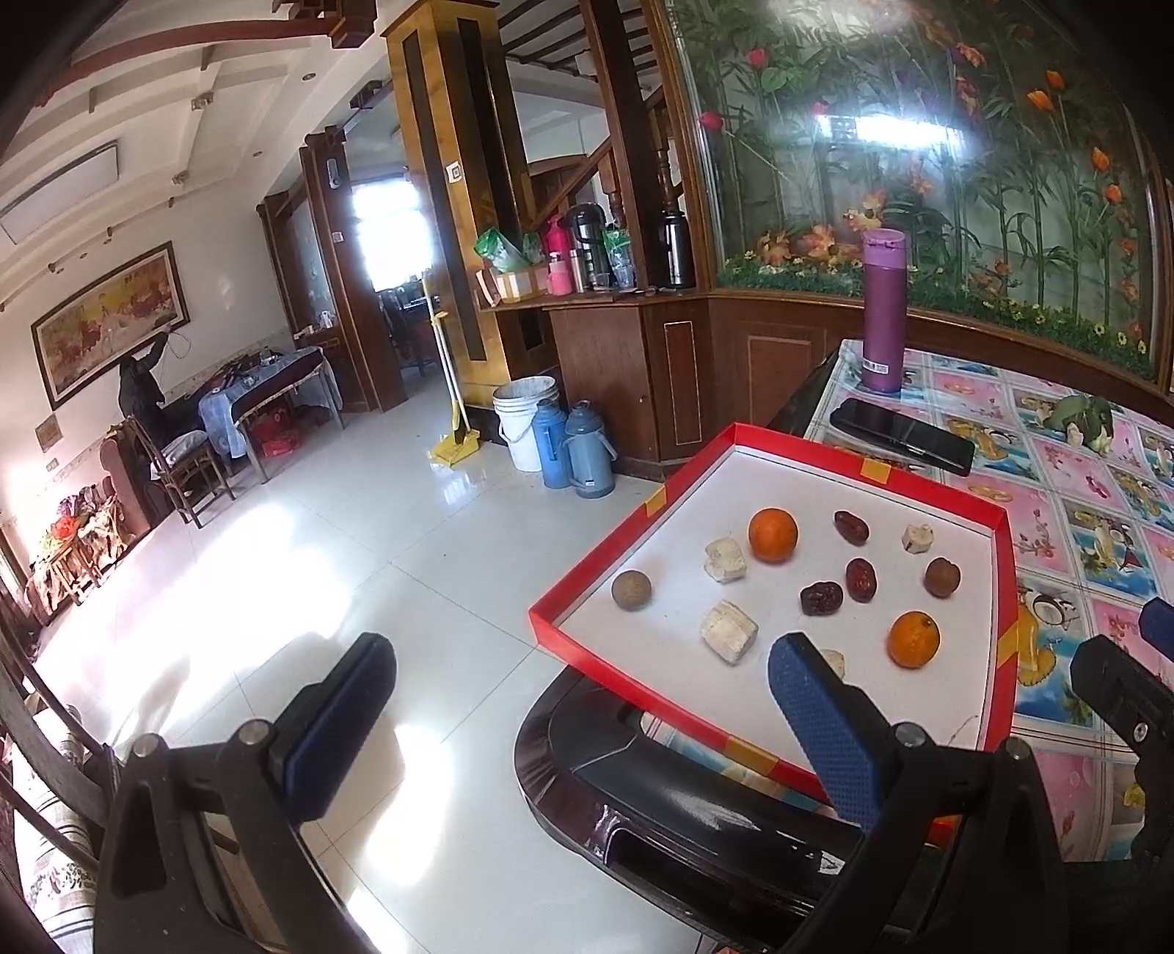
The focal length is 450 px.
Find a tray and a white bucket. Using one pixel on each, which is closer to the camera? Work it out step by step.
Tray: pixel (650, 654), depth ~ 23.6 cm
White bucket: pixel (515, 402), depth ~ 187.7 cm
Depths: 23.6 < 187.7
Closer to the camera: tray
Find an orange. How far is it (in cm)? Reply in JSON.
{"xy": [915, 637], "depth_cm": 18.1}
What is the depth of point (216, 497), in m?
2.658
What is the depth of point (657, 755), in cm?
18.9
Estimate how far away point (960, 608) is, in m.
0.210
